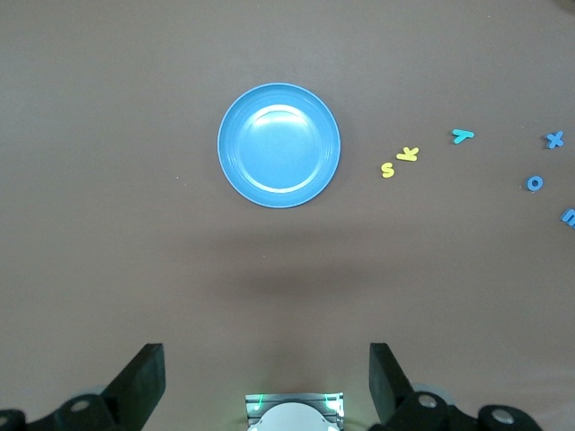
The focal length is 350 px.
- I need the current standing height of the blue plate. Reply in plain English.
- The blue plate stands 0.018 m high.
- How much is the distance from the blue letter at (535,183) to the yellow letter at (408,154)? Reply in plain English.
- As the crow flies, the blue letter at (535,183) to the yellow letter at (408,154) is 0.223 m.
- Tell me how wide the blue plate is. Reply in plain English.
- The width of the blue plate is 0.196 m.
